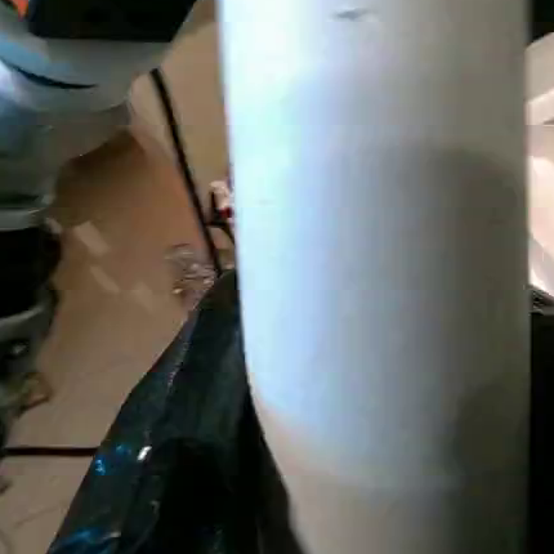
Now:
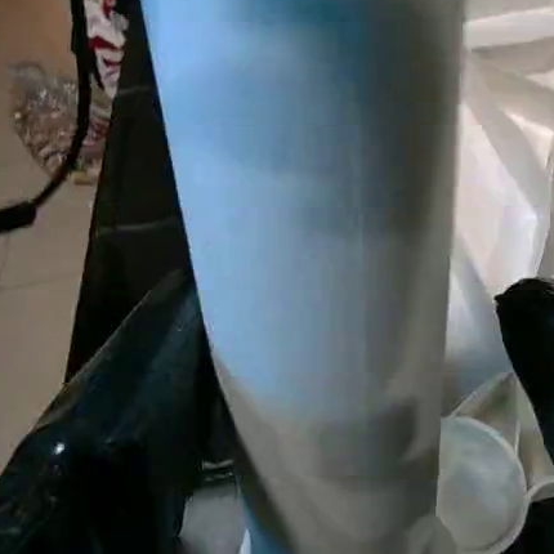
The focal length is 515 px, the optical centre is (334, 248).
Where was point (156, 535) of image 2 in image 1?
on the gripper
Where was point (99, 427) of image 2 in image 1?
on the gripper
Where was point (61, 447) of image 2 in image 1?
on the gripper
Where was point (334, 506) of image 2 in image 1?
out of view
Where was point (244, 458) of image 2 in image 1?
on the gripper
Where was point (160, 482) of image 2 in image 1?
on the gripper
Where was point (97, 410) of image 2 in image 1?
on the gripper
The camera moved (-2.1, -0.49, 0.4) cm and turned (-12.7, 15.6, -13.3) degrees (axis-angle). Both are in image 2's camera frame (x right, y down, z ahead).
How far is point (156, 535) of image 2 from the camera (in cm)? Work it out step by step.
In image 1: it moves with the camera, so can't triangulate
Depth ≈ 6.5 cm
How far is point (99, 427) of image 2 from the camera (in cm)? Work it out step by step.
In image 1: it moves with the camera, so can't triangulate
Depth ≈ 6.1 cm
